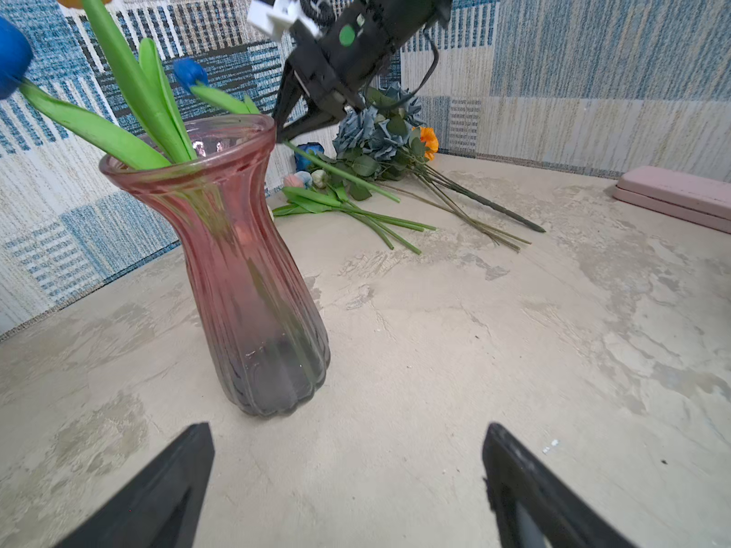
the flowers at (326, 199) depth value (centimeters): 54.5
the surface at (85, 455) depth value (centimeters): 25.9
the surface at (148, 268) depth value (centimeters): 47.2
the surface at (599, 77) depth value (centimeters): 52.0
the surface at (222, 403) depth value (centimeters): 28.8
